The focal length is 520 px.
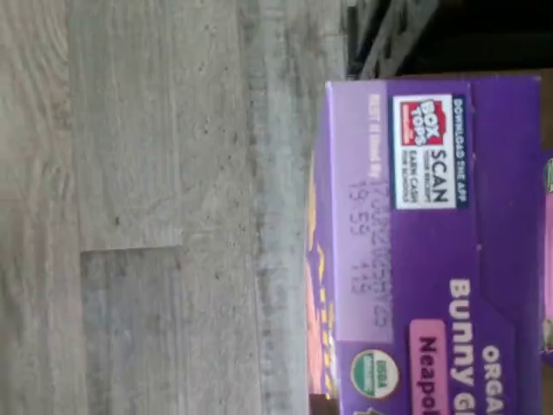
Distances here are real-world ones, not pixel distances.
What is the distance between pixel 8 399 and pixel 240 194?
0.26 m

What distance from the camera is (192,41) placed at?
434mm

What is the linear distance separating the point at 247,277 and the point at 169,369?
9.9 cm

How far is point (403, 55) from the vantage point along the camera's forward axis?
234 mm

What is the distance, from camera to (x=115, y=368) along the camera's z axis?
43.0cm

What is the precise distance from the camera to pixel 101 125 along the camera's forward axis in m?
0.43

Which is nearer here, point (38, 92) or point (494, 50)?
point (494, 50)

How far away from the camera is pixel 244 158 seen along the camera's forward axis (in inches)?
17.03

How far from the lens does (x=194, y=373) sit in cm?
43.0

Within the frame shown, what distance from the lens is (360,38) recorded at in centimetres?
37.0

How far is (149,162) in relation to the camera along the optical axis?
43.3cm

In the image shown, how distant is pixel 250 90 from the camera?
1.422 ft

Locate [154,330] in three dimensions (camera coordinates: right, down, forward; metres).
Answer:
(-0.107, 0.094, 0.430)

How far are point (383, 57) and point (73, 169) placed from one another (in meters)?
0.28

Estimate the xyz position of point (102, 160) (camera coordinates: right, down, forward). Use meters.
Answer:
(-0.150, -0.047, 0.433)

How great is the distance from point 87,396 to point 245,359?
0.435ft

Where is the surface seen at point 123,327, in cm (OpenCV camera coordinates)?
(-13.2, 9.1, 43.1)

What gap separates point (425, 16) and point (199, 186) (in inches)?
10.75

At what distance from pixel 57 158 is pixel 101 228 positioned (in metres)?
0.07
